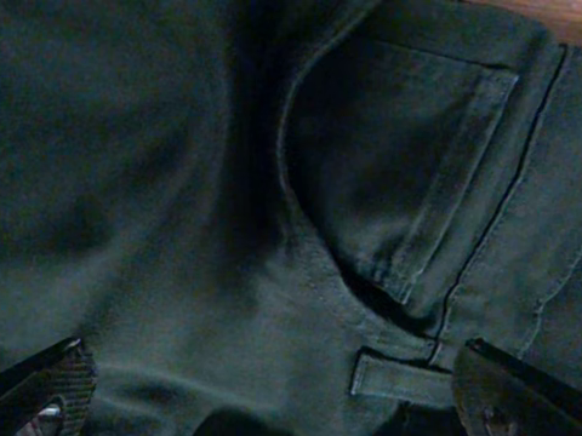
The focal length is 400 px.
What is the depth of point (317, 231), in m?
0.131
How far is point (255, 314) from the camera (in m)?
0.146
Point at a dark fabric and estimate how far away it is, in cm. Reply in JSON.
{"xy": [263, 191], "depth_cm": 13.7}
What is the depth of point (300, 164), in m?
0.135
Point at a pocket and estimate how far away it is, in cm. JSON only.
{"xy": [398, 113], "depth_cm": 12.6}
